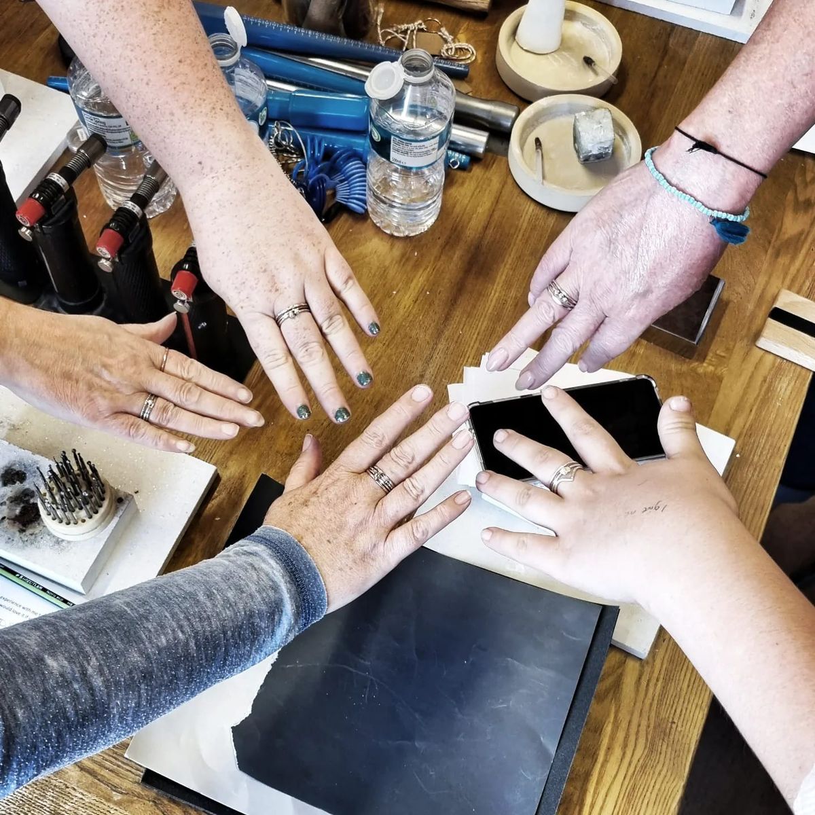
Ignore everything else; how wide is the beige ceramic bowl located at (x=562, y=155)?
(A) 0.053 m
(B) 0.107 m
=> (B) 0.107 m
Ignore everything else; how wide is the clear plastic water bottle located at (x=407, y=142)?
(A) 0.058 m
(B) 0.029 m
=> (A) 0.058 m
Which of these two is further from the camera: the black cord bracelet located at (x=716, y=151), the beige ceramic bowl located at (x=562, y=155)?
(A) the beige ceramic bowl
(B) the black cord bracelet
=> (A) the beige ceramic bowl
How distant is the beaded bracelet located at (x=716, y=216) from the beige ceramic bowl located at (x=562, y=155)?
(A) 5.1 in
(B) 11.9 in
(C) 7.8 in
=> (C) 7.8 in
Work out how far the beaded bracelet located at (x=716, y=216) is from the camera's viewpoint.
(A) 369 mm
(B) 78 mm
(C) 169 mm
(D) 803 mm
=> (D) 803 mm
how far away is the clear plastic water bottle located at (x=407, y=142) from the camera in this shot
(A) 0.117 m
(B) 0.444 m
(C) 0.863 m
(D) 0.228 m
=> (C) 0.863 m
